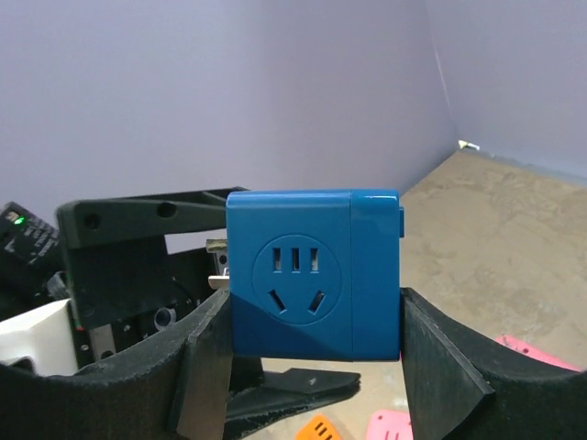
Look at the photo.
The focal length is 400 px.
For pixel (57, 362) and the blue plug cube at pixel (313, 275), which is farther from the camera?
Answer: pixel (57, 362)
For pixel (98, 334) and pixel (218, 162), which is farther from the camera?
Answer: pixel (218, 162)
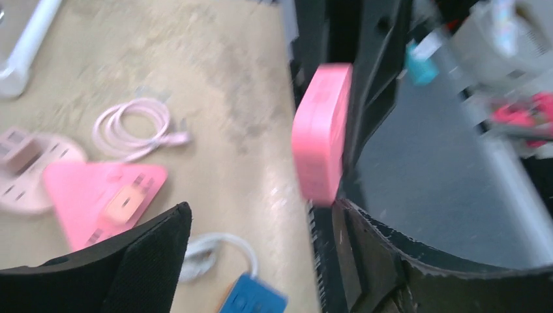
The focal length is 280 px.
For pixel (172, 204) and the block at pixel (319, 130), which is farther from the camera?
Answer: pixel (172, 204)
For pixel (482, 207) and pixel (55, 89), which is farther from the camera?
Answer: pixel (482, 207)
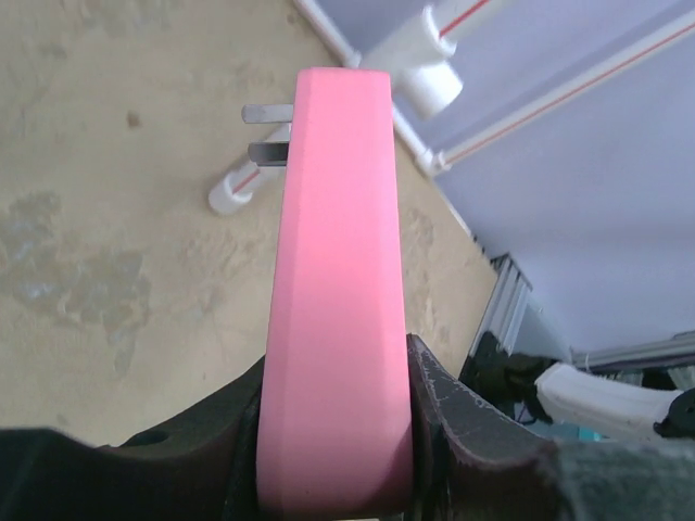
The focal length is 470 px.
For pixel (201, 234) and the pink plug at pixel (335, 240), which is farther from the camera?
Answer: pixel (201, 234)
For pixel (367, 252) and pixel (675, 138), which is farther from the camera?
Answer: pixel (675, 138)
